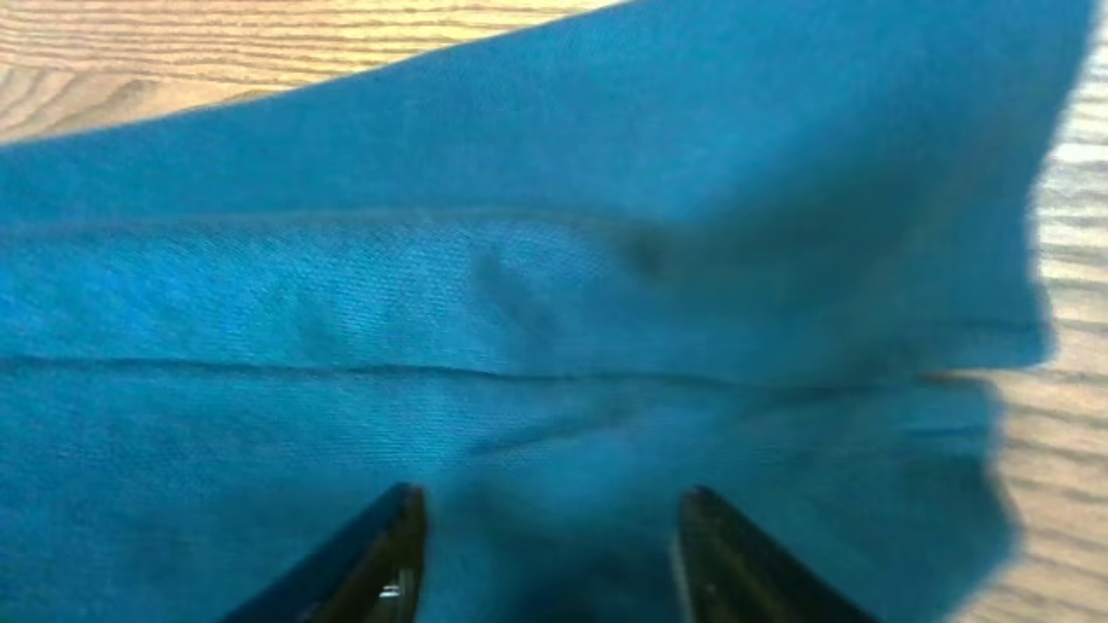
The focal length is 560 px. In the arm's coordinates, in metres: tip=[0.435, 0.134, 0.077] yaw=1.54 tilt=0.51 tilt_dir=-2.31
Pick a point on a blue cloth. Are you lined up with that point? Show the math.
Blue cloth: at (575, 269)
Spot straight below the gripper: (647, 409)
Offset right in the image ≈ -0.022 m
Offset up in the image ≈ 0.039 m
Image right, in the arm's axes = (cos(yaw), sin(yaw)) = (cos(1.54), sin(1.54)) = (0.031, 1.000)
Image up, in the arm's axes = (-sin(yaw), cos(yaw)) = (-1.000, 0.031)
Move = offset right × image right + offset up × image up = -0.022 × (0.031, 1.000) + 0.039 × (-1.000, 0.031) = (-0.040, -0.021) m
Goal = tip + move = (0.435, 0.134) + (-0.040, -0.021) = (0.395, 0.113) m
Distance to move = √((-0.040)² + (-0.021)²) = 0.045 m
Lined up (within 0.02 m)? 0.045 ≥ 0.02, so no
